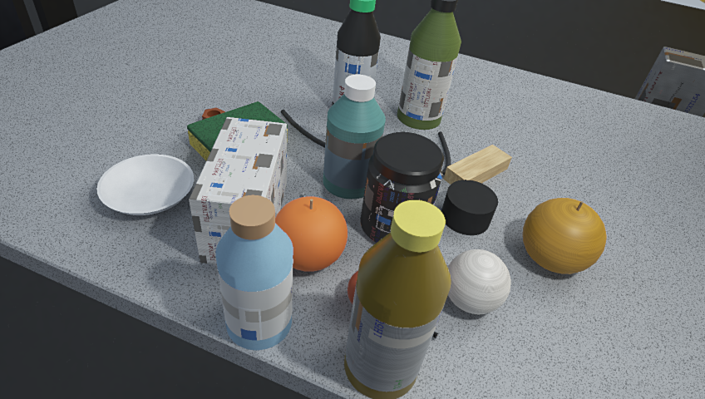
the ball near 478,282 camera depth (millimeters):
401
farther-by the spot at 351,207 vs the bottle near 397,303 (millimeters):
235
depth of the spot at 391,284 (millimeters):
289
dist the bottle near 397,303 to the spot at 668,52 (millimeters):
2031
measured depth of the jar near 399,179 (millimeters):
425
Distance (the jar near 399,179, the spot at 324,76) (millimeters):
361
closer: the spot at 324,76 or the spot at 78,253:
spot at 78,253
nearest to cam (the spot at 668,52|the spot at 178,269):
spot at 178,269
